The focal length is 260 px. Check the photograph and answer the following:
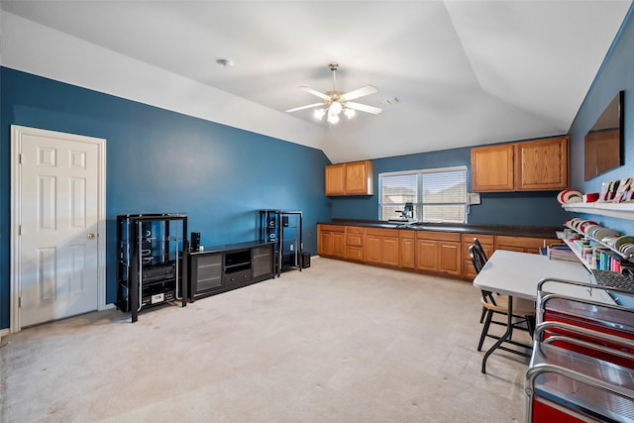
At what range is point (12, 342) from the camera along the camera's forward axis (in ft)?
8.13

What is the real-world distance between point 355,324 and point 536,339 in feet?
6.29

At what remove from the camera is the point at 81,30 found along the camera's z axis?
8.48ft

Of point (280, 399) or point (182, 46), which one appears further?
point (182, 46)

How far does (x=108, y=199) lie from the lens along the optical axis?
3.32 meters

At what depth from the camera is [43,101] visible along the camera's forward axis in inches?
113

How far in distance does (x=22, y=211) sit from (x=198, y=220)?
6.28ft

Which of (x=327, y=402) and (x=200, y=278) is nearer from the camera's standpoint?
(x=327, y=402)

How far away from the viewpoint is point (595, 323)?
1.28 meters

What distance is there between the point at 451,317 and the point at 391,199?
338cm

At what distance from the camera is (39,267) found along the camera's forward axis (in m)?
2.85

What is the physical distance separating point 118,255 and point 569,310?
437cm

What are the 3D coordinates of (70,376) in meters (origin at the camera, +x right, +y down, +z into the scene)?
(-1.88, 1.26, 1.99)

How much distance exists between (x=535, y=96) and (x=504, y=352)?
9.61ft

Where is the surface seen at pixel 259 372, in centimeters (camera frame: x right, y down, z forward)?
(-45, 126, 204)

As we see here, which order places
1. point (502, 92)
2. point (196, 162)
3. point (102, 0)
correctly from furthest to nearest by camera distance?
point (196, 162)
point (502, 92)
point (102, 0)

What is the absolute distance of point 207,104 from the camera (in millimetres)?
4066

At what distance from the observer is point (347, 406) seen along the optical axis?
170 cm

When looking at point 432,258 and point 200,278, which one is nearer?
point 200,278

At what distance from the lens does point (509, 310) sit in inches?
80.6

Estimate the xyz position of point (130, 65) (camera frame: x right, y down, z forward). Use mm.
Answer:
(-2239, -1746, 3127)

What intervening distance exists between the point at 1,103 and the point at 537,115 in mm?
6507

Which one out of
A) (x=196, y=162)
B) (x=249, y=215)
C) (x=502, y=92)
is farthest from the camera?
(x=249, y=215)
